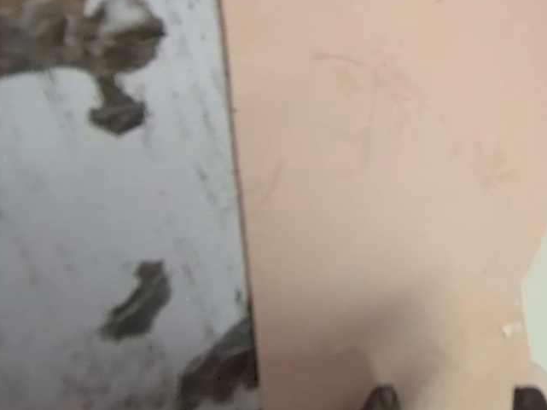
estimated depth of the spot at pixel (380,144): 103 millimeters
camera-to-spot at pixel (176,58) distance: 86 millimeters
dist the spot at pixel (94,155) to the spot at pixel (380,144): 45 millimeters
camera range to the spot at pixel (199,405): 91 millimeters
the spot at pixel (176,58) distance from the spot at pixel (379,305): 51 millimeters
camera depth of the spot at pixel (367,262): 102 millimeters
depth to the spot at pixel (94,155): 83 millimeters
the spot at pixel (389,138) / the spot at pixel (367,262) distance: 21 millimeters
